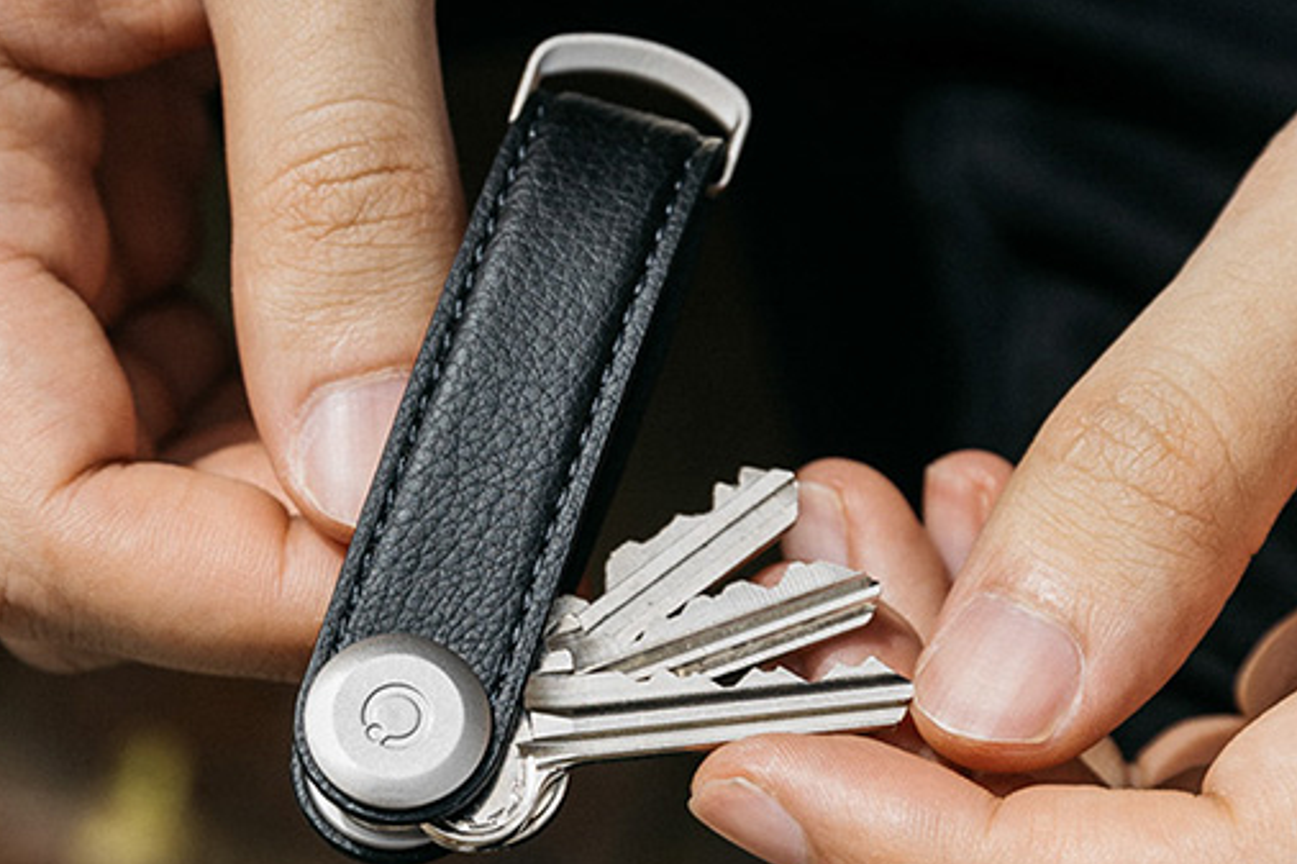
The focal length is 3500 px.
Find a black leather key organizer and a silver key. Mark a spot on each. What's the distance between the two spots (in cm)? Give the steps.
Black leather key organizer: pixel (508, 437), depth ≈ 37.2 cm
Silver key: pixel (683, 662), depth ≈ 36.9 cm
Offset across the image ≈ 3.0 cm
Depth offset = 37.2 − 36.9 = 0.3 cm
Straight-line distance = √(offset across the image² + depth offset²) = √(3.0² + 0.3²) = 3.0 cm
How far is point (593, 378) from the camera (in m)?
0.376
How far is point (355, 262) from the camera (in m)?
0.381
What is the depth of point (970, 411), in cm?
47.7
